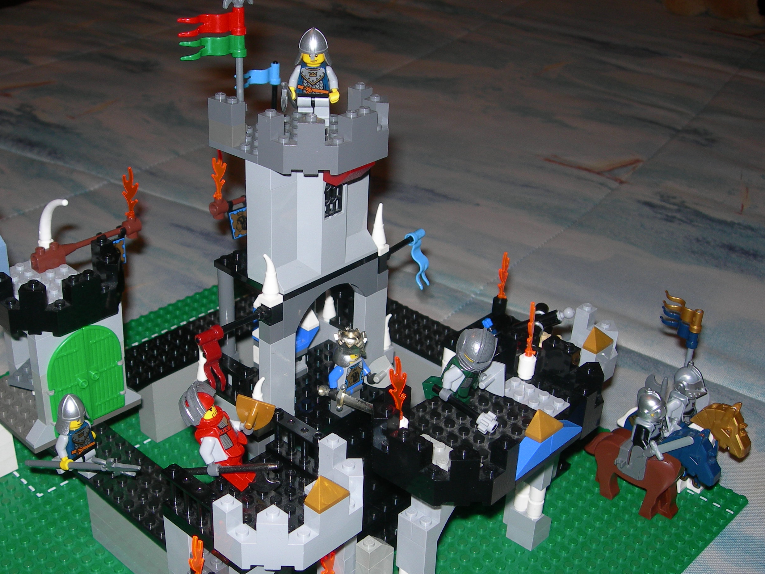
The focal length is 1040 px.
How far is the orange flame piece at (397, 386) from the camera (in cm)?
43.6
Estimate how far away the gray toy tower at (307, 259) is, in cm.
50.2
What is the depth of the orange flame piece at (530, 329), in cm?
47.8
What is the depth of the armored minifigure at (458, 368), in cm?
46.4
